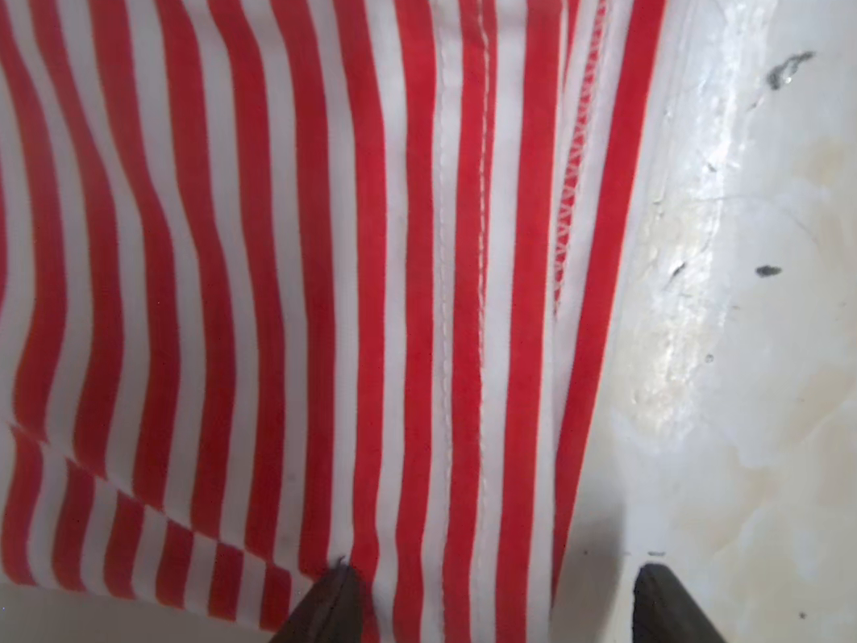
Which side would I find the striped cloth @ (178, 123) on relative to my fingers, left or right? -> Left.
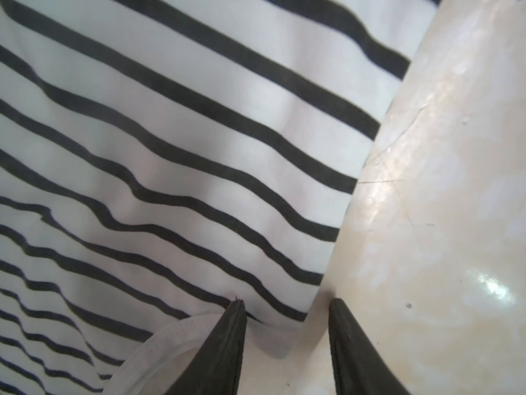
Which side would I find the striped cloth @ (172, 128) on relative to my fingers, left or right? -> Left.
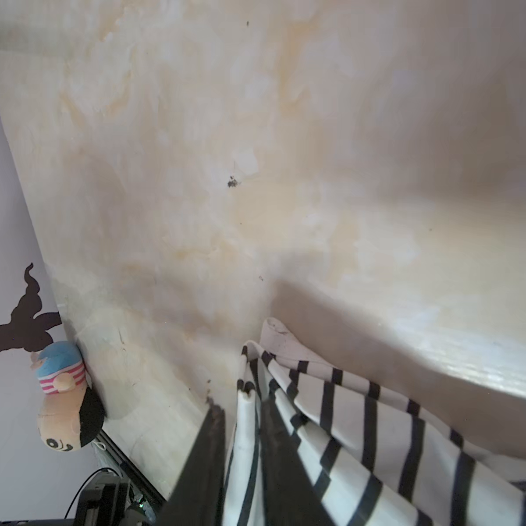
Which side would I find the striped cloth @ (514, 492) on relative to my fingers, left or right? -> Right.
